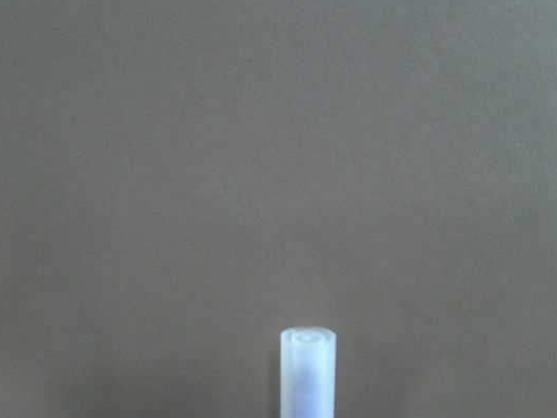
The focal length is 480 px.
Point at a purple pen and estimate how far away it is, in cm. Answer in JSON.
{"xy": [307, 347], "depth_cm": 14.0}
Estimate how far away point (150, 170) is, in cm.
14.8
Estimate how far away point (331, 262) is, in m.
0.151
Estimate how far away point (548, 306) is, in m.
0.152
